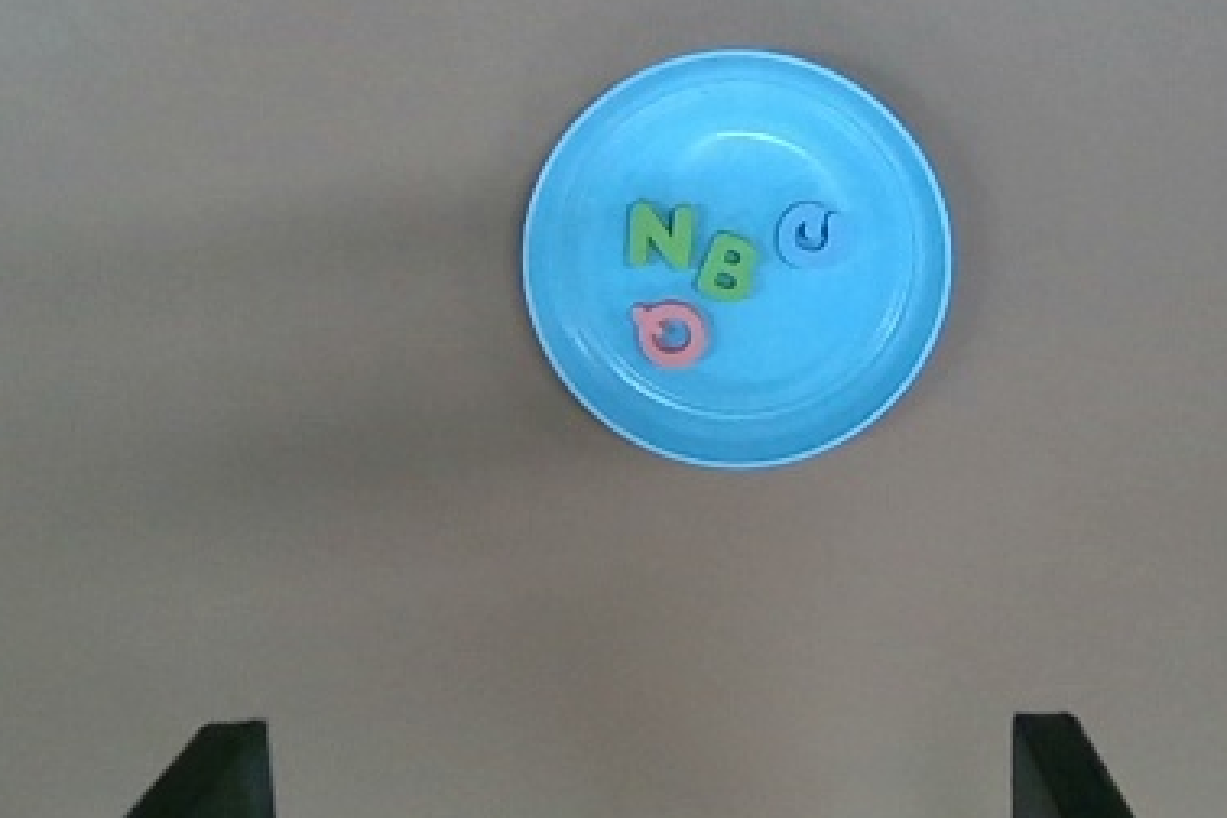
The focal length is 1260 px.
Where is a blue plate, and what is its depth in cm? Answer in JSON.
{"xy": [735, 235], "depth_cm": 59.5}
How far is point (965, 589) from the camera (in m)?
0.643
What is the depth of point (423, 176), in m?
0.598
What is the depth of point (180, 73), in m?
0.588
